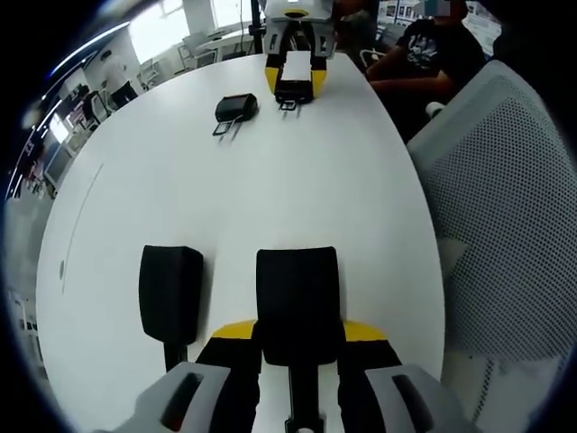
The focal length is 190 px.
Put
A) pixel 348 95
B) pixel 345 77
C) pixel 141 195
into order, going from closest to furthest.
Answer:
pixel 141 195
pixel 348 95
pixel 345 77

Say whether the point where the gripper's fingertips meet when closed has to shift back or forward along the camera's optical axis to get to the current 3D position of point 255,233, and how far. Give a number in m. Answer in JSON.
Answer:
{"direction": "forward", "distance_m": 0.032}

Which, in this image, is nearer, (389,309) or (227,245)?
(389,309)

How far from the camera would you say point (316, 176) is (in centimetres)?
16.8

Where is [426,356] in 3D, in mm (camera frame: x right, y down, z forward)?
(103, 101, 101)

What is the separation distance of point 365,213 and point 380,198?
0.075 feet

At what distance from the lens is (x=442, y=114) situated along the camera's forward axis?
14.0 centimetres

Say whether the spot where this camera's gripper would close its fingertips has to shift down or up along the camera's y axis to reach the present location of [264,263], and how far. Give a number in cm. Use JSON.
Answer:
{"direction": "up", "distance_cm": 3.9}

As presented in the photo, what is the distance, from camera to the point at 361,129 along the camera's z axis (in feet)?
0.645

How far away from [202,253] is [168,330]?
6.9 centimetres

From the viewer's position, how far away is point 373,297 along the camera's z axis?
4.92 inches

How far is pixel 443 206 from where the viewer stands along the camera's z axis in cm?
16.3

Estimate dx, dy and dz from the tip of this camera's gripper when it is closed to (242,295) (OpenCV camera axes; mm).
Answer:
(-44, -11, 14)

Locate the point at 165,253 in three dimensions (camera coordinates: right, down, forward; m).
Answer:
(-0.094, 0.016, 0.112)

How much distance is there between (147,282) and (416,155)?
0.300 metres

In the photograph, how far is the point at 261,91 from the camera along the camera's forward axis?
0.809ft

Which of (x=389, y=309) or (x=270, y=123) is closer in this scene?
(x=389, y=309)

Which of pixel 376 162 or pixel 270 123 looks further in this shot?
pixel 270 123

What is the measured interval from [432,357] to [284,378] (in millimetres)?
118

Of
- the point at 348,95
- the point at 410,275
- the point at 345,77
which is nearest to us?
the point at 410,275

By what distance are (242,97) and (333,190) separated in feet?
0.571

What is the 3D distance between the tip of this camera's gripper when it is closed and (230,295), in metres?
0.055

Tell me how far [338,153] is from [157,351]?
0.838 ft

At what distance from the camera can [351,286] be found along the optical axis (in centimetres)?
12.9

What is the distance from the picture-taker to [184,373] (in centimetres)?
4.7

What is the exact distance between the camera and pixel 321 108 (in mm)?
216

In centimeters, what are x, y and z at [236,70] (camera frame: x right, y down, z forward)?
(-14.2, -37.4, 31.5)
